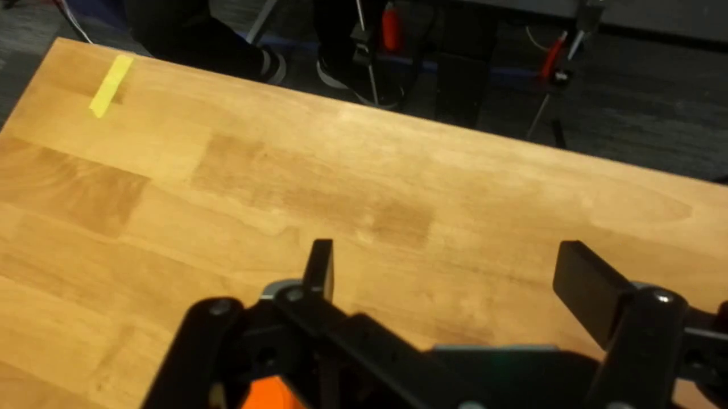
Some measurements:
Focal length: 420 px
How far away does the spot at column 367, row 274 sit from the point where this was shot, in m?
Roughly 0.408 meters from the viewpoint.
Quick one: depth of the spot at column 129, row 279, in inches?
Close to 17.3 inches.
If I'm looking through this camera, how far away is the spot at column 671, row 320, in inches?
4.0 inches from the camera.
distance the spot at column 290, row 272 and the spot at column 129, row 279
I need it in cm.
I get 17.4 centimeters.
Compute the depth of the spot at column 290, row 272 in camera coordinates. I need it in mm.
419 millimeters, roughly.
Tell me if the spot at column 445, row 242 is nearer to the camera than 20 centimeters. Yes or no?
no
